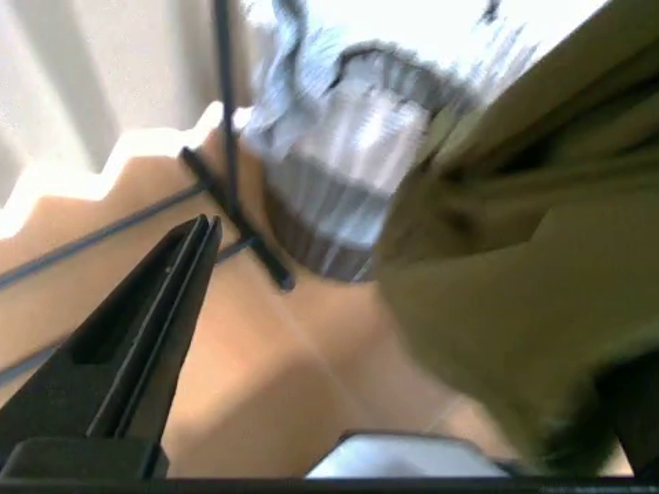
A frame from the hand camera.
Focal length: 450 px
### closer one? the point at (x=331, y=393) / the point at (x=306, y=63)
a. the point at (x=306, y=63)
b. the point at (x=331, y=393)
a. the point at (x=306, y=63)

### When you look at this picture and think about how far things are from the camera, which would you say is nearer, the point at (x=360, y=391) or the point at (x=114, y=177)?
a. the point at (x=114, y=177)
b. the point at (x=360, y=391)
b. the point at (x=360, y=391)

### Check: the point at (x=243, y=353) nearer than 1000 mm to camera?
a. No
b. Yes
b. Yes

### What is the distance between the camera and the point at (x=84, y=162)?
a. 868 mm
b. 488 mm
a. 868 mm

### Can you tell how far the point at (x=242, y=288) is from the camera?
a. 191 mm
b. 315 mm
c. 858 mm
d. 520 mm
c. 858 mm

